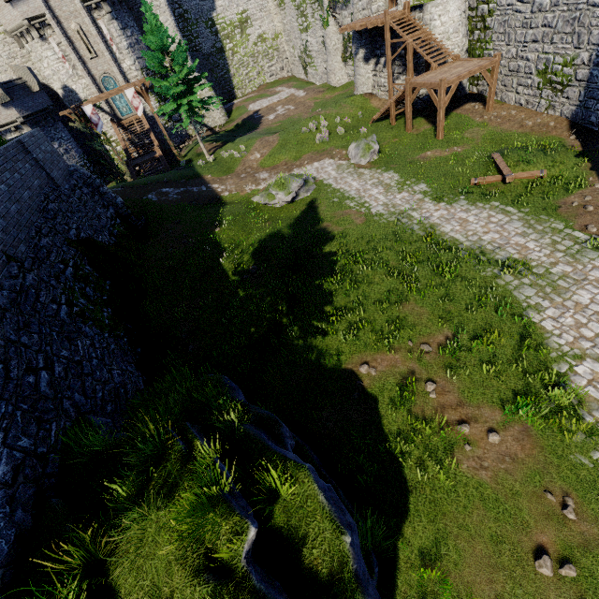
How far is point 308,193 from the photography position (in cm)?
1938

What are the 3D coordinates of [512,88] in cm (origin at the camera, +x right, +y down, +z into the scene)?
(1350, -1338, 1898)

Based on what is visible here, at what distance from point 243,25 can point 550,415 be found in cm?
5677

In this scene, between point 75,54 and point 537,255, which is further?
point 75,54

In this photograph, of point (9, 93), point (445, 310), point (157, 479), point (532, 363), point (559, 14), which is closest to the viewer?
point (157, 479)

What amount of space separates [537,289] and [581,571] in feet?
24.3

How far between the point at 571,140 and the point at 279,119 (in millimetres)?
28024

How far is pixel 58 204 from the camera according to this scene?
40.6 feet

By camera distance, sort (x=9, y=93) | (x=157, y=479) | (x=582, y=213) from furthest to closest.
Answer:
1. (x=9, y=93)
2. (x=582, y=213)
3. (x=157, y=479)

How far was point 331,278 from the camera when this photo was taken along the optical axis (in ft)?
42.9

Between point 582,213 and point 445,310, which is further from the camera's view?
point 582,213

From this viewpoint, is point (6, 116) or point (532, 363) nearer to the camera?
point (532, 363)

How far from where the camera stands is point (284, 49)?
151 feet

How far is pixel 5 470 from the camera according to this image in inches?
201

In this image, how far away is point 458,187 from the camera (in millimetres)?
15336

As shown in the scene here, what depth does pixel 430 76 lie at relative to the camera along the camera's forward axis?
1875 cm

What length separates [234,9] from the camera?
136ft

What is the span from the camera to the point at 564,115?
16.2 meters

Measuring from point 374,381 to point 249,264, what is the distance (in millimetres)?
7993

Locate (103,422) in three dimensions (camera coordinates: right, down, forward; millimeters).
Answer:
(-4386, 2753, 6699)

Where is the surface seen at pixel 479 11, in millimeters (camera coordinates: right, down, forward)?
(11787, -18828, 19594)

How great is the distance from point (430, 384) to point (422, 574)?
420cm

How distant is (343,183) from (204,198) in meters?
10.2
